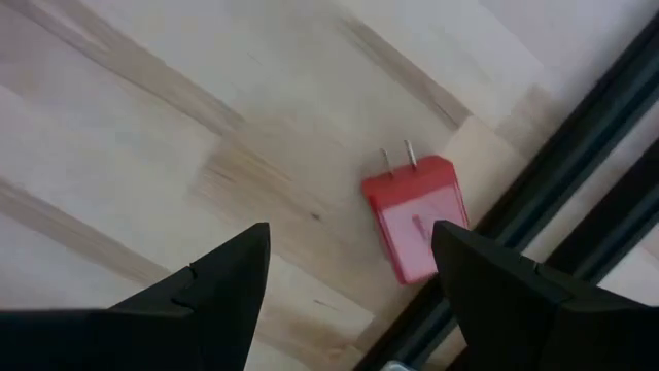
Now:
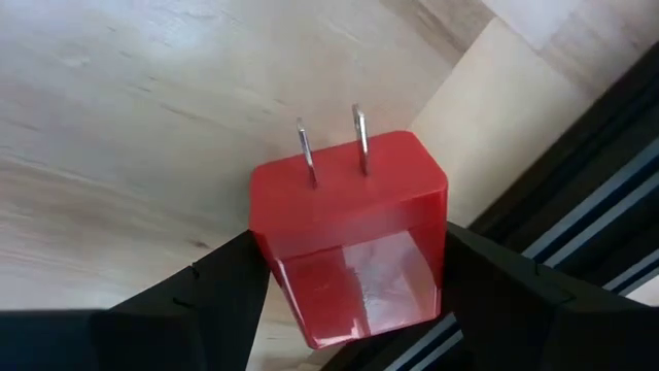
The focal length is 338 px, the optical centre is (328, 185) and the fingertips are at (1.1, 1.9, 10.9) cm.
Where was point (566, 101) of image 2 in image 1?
[514, 159]
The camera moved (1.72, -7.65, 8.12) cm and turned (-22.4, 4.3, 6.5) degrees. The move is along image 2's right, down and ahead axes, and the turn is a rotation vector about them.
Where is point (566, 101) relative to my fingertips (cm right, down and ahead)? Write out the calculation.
In image 1: (514, 159)
Lens distortion: small
Without the rotation = (514, 159) rotated by (22.4, -4.3, -6.5) degrees = (491, -4)
Parallax in y = -4 − 101 = -105 px
Pixels from centre = -4 − 185 = -189 px
Depth = (focal length × move down − pixels from centre × move ahead) / parallax = (338 × (-7.65) − (-189) × 8.12) / (-105) = (-2585.7 − (-1534.68)) / (-105) = -1051.02 / (-105) = 10.0 cm
Right of the camera = (x − centre x) × depth / focal length = (566 − 328) × 10.0 / 338 = 7.0 cm
Down from the camera = (y − centre y) × depth / focal length = (101 − 185) × 10.0 / 338 = -2.5 cm
From the fingertips = (right, down, depth) − fingertips = (7.0, -2.5, 10.0) − (1.1, 1.9, 10.9) = (5.9, -4.4, -0.9) cm
Between the fingers? no
